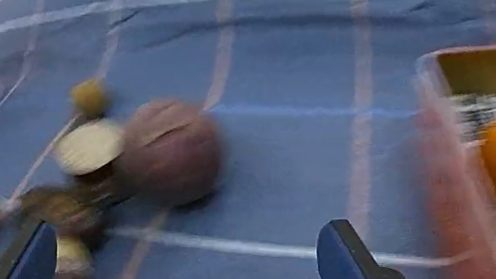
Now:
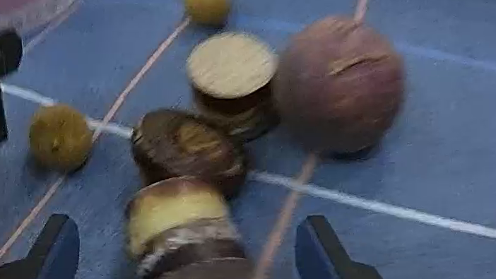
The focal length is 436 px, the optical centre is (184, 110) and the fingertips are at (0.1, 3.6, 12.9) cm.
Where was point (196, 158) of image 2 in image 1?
[62, 221]
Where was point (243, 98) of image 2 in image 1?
[95, 172]
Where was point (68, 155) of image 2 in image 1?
out of view
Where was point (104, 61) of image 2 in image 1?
[13, 153]
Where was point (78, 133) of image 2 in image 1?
out of view
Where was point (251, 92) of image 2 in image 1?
[100, 166]
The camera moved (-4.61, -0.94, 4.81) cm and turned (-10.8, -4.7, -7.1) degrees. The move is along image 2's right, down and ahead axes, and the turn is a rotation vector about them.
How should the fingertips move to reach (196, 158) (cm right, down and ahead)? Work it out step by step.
Match in image 1: (62, 221)
Lens distortion: too large to triangulate
Estimated depth: about 14.1 cm
Right of the camera = (x - centre x) * depth / focal length = (196 - 184) * 14.1 / 436 = 0.4 cm
Down from the camera = (y - centre y) * depth / focal length = (158 - 110) * 14.1 / 436 = 1.6 cm
Offset = (right, down, depth) - fingertips = (0.4, 1.6, 14.1) - (0.1, 3.6, 12.9) = (0.3, -2.0, 1.2) cm
Is that point where the fingertips would close? no
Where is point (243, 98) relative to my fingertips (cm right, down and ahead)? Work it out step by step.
Match in image 1: (95, 172)
Lens distortion: small
Without the rotation = (95, 172) rotated by (10.8, 4.7, 7.1) degrees = (130, 80)
Parallax in x = 130 - 243 = -113 px
Pixels from centre = 130 - 184 = -54 px
Depth = (focal length * move right - pixels from centre * move ahead) / parallax = (436 * (-4.61) - (-54) * 4.81) / (-113) = (-2009.96 - (-259.74)) / (-113) = -1750.22 / (-113) = 15.5 cm
Right of the camera = (x - centre x) * depth / focal length = (243 - 184) * 15.5 / 436 = 2.1 cm
Down from the camera = (y - centre y) * depth / focal length = (98 - 110) * 15.5 / 436 = -0.4 cm
Offset = (right, down, depth) - fingertips = (2.1, -0.4, 15.5) - (0.1, 3.6, 12.9) = (2.0, -4.0, 2.6) cm
Is that point where the fingertips would close? no
